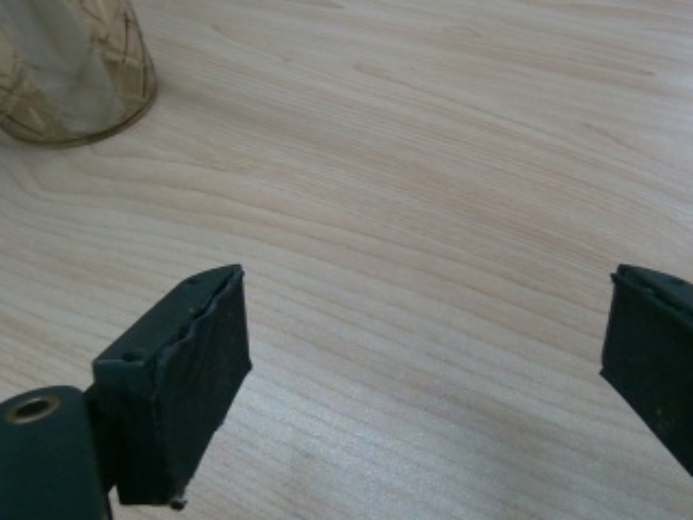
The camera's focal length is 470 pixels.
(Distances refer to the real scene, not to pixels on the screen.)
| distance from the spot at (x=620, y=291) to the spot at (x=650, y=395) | 0.7 inches |
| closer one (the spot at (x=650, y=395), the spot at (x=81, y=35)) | The spot at (x=650, y=395) |
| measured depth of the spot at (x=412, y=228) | 6.9 inches |
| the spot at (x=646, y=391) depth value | 3.1 inches |
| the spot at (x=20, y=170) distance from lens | 8.1 inches |
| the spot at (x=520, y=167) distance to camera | 7.5 inches |
